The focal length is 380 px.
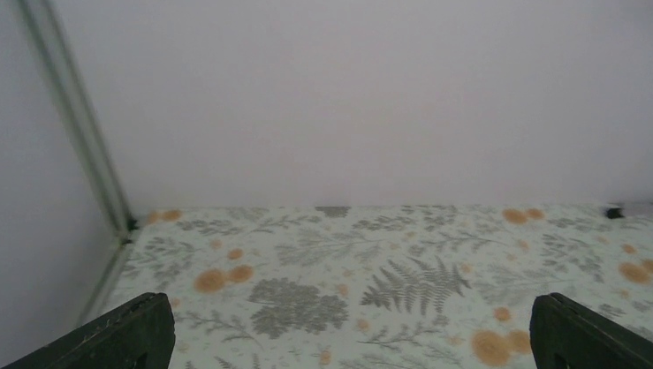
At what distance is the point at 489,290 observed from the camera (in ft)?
1.69

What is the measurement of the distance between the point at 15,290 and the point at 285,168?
35.1 centimetres

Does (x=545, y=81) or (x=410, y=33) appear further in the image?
(x=545, y=81)

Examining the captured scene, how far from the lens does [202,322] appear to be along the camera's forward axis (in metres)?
0.47

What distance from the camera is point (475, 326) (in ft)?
1.55

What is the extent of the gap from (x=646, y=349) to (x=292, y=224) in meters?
0.56

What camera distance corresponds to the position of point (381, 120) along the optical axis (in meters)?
0.56

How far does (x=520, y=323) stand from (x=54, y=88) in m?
0.65

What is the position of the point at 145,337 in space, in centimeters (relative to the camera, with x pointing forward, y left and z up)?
(8.7, 4.0, -3.4)

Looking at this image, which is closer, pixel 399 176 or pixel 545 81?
pixel 545 81

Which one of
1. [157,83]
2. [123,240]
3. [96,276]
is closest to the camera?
[157,83]

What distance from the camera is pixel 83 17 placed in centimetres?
45.9

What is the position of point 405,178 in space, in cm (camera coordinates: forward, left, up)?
(62.2, -12.9, 1.0)

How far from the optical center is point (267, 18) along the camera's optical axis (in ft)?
1.53

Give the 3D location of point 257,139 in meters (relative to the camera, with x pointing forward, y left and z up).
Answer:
(0.569, 0.101, 0.066)

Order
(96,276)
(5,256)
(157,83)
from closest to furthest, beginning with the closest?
(5,256) → (157,83) → (96,276)

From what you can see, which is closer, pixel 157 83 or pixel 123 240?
pixel 157 83

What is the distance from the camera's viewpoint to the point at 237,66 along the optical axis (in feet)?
1.64

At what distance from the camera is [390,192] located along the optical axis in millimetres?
638

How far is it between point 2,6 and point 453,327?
0.62 meters

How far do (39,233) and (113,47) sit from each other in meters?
0.24

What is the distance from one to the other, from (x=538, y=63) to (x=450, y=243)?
0.29 m

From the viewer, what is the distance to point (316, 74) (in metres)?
0.51
